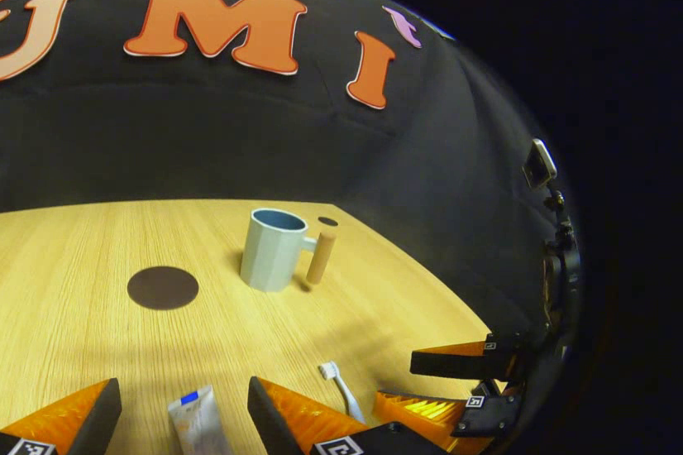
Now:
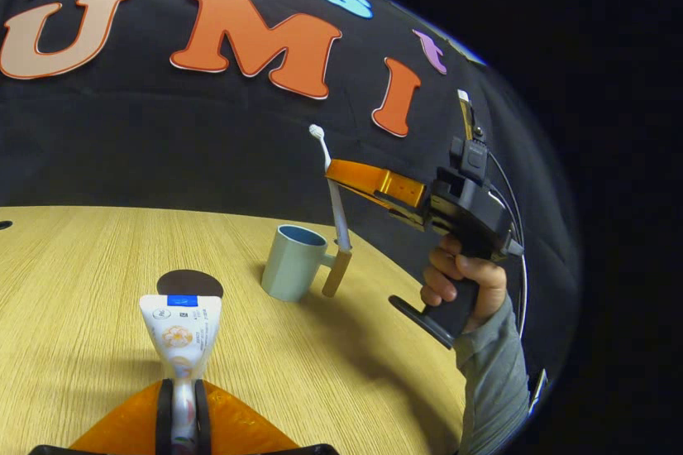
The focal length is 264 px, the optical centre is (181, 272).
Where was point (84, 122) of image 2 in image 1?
[44, 122]
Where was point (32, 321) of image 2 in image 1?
[3, 338]
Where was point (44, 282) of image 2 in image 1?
[13, 295]
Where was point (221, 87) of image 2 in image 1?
[181, 70]
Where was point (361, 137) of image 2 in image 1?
[337, 111]
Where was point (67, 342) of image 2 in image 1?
[37, 359]
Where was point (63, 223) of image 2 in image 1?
[32, 228]
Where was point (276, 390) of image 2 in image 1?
hidden
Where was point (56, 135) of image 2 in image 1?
[17, 138]
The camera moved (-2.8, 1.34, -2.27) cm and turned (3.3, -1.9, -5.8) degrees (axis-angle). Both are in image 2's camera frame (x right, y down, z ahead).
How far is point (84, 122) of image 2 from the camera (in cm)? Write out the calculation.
In image 1: (44, 122)
Lens distortion: too large to triangulate
Estimated depth ~ 50.7 cm
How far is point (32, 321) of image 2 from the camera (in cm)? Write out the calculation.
In image 1: (3, 338)
Lens distortion: too large to triangulate
Estimated depth ~ 25.5 cm
